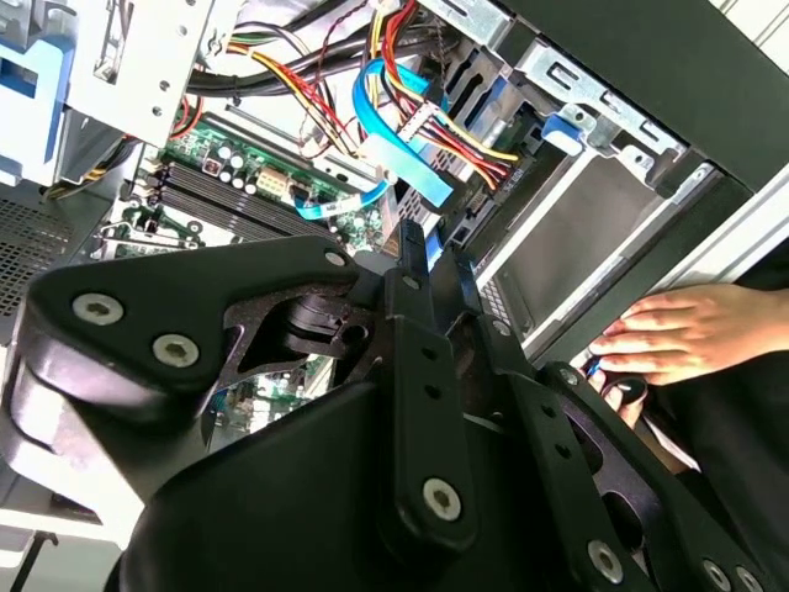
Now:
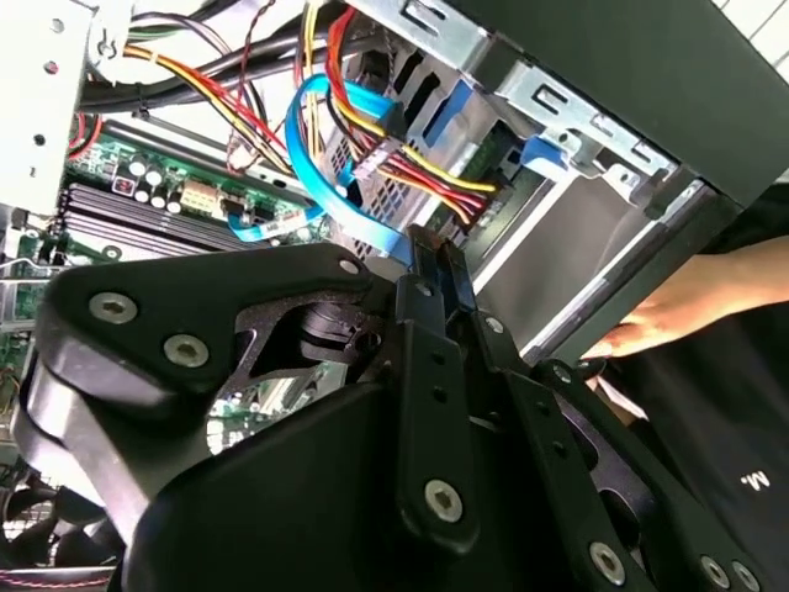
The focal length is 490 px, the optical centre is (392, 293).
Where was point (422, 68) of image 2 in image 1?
[470, 71]
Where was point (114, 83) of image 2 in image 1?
[216, 74]
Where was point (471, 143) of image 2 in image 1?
[500, 120]
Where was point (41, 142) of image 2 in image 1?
[166, 87]
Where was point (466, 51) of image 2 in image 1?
[491, 30]
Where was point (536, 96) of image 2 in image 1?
[551, 73]
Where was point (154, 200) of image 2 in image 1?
[235, 181]
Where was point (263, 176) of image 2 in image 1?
[328, 170]
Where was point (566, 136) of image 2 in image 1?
[582, 115]
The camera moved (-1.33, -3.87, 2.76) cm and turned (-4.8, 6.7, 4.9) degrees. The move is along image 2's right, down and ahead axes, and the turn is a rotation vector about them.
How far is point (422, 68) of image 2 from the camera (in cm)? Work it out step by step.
Same point in image 1: (470, 71)
Lens distortion: small
Without the rotation = (470, 71) rotated by (4.8, -6.7, -4.9) degrees = (393, 18)
Parallax in y = 18 - 68 = -50 px
Pixels from centre = 18 - 293 = -275 px
Depth = (focal length * move down - pixels from centre * move ahead) / parallax = (490 * (-3.87) - (-275) * 2.76) / (-50) = (-1896.3 - (-759)) / (-50) = -1137.3 / (-50) = 22.7 cm
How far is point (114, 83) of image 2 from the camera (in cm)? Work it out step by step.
Same point in image 1: (216, 74)
Lens distortion: small
Without the rotation = (216, 74) rotated by (4.8, -6.7, -4.9) degrees = (117, 29)
Parallax in y = 29 - 83 = -54 px
Pixels from centre = 29 - 293 = -264 px
Depth = (focal length * move down - pixels from centre * move ahead) / parallax = (490 * (-3.87) - (-264) * 2.76) / (-54) = (-1896.3 - (-728.64)) / (-54) = -1167.66 / (-54) = 21.6 cm
